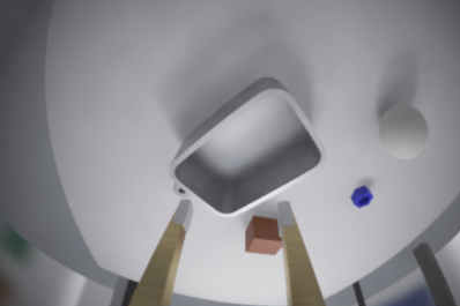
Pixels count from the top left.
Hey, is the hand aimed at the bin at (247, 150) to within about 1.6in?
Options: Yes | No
Yes
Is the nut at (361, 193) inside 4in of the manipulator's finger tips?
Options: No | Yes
No
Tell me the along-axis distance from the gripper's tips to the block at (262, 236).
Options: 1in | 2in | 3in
3in
